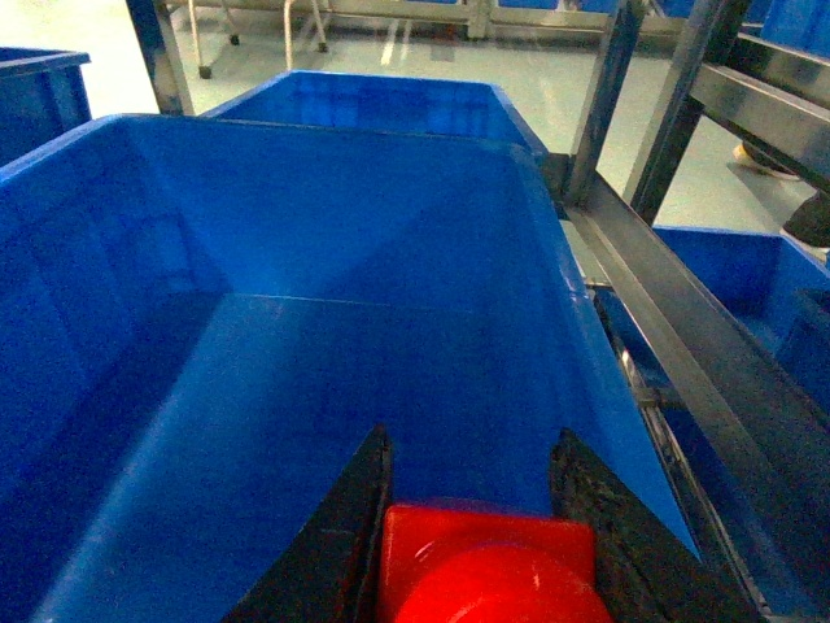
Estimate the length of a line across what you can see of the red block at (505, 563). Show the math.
Physical size: about 3.1 cm
Edges: (381, 563), (593, 563)
Size in pixels = 593 - 381 = 212 px
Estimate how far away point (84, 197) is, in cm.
35.6
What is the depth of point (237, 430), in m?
0.37
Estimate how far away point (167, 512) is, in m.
0.32
